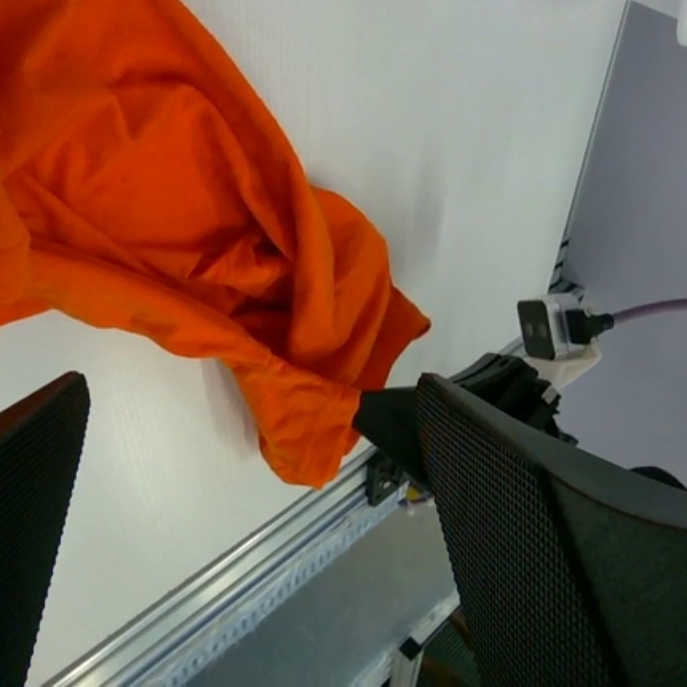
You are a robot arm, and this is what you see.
How deep is the bright orange cloth t-shirt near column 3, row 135 relative to the fingertips, in the gripper's pointing direction?
A: 7.9 inches
B: 4.5 inches
C: 2.6 inches
B
how much to nudge the hand left or right for the bright orange cloth t-shirt
A: 3.6 inches to the left
B: 3.6 inches to the right
A
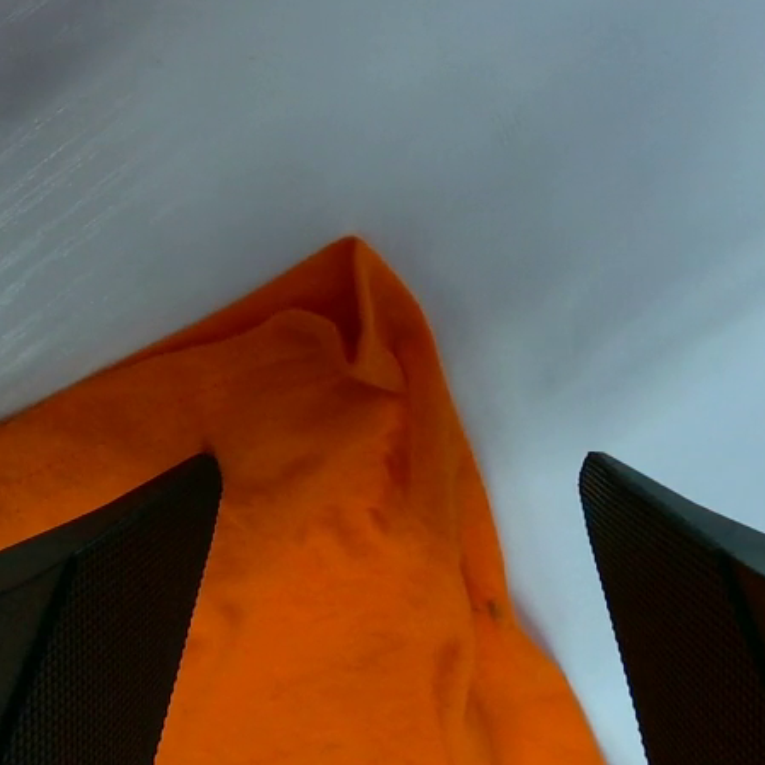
how much to nudge the hand left or right for the orange t-shirt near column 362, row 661
0.4 inches to the left
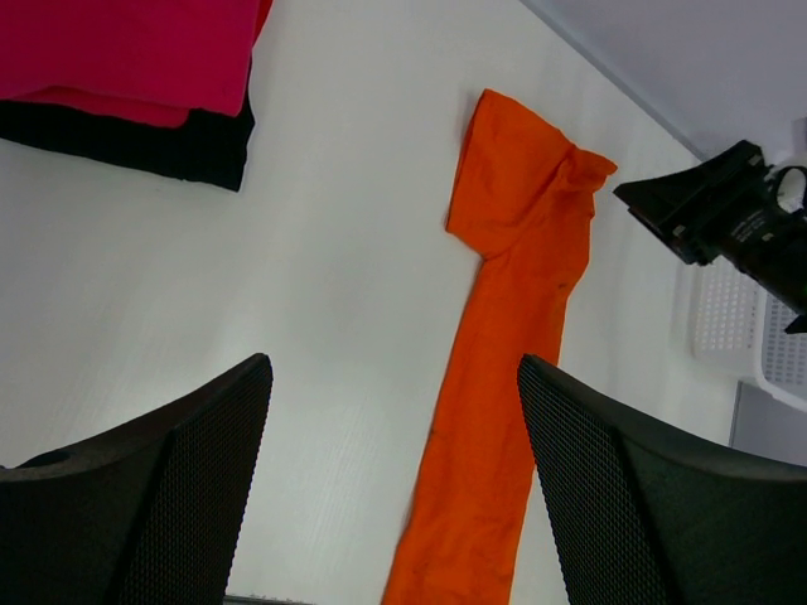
how much to nudge the hand left or right for the pink t-shirt near column 141, row 53
A: 6.2 inches to the left
B: 6.2 inches to the right
A
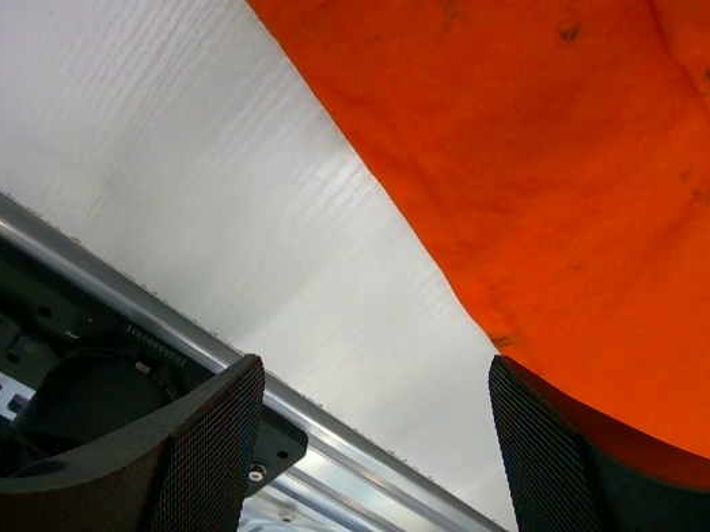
how much to nudge the hand left or right for the orange cloth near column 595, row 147
A: 3.3 inches to the left
B: 3.3 inches to the right
B
